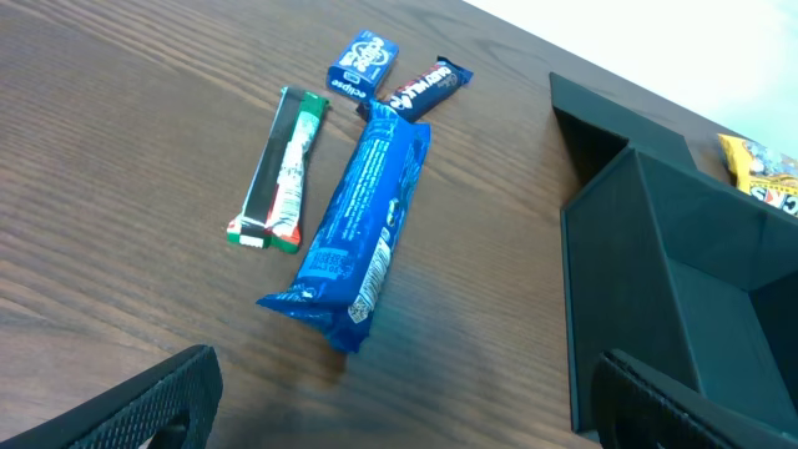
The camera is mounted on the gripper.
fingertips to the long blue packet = 3.7 inches.
